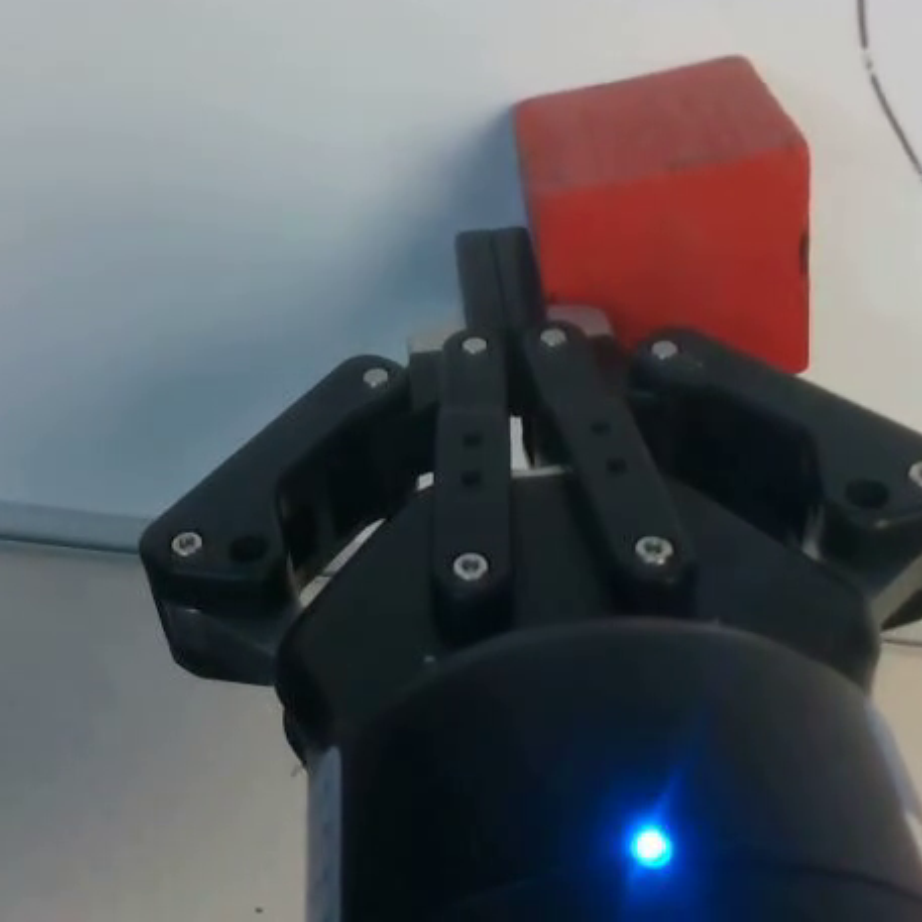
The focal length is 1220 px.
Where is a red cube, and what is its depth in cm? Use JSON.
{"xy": [664, 190], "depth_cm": 21.5}
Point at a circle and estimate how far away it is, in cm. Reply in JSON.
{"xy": [896, 113], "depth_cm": 27.0}
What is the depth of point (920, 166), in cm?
27.7
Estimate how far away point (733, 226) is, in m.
0.22
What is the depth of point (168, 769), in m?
0.41
